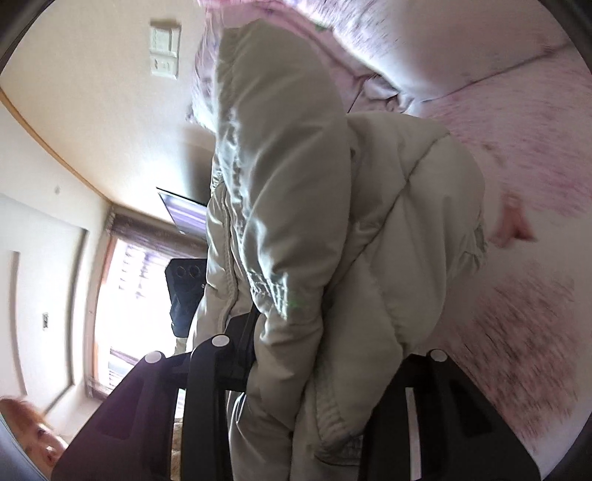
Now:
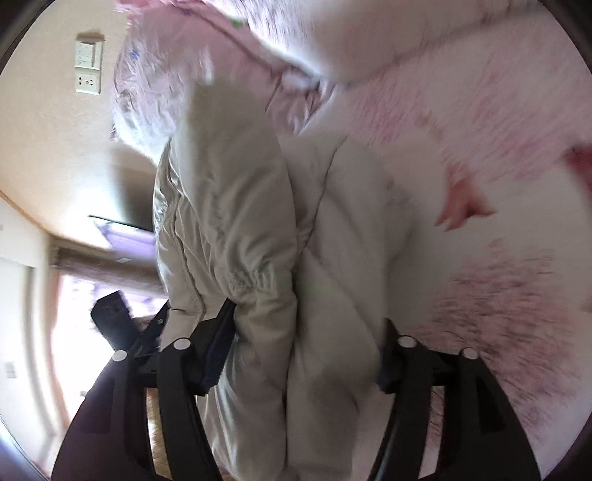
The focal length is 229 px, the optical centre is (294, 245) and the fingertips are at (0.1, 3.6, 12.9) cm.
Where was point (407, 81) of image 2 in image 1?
[477, 107]
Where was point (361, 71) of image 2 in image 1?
[438, 90]
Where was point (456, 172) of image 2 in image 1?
[511, 197]
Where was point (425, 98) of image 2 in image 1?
[492, 125]
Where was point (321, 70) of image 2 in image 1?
[401, 82]
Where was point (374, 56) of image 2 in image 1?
[451, 79]
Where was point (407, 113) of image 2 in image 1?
[475, 137]
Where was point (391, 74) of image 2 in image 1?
[464, 97]
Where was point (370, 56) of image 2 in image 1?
[448, 78]
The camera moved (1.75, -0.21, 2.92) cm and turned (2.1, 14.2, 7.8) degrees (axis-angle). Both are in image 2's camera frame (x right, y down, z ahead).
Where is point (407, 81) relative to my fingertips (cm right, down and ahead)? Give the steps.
Match in image 1: (477, 107)
Lens distortion: too large to triangulate
Depth by eye ≈ 14.9 cm
Right of the camera ≈ 10.2 cm
Down from the camera ≈ -14.8 cm
Offset = (right, down, depth) - fingertips = (10.2, -14.8, 14.9) - (0.1, 3.6, 12.9) = (10.1, -18.4, 2.0) cm
Between the fingers? no
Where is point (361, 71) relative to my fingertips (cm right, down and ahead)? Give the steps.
Match in image 1: (438, 90)
Lens distortion: too large to triangulate
Depth by eye ≈ 17.8 cm
Right of the camera ≈ 7.0 cm
Down from the camera ≈ -18.0 cm
Offset = (right, down, depth) - fingertips = (7.0, -18.0, 17.8) - (0.1, 3.6, 12.9) = (6.9, -21.6, 4.9) cm
Between the fingers? no
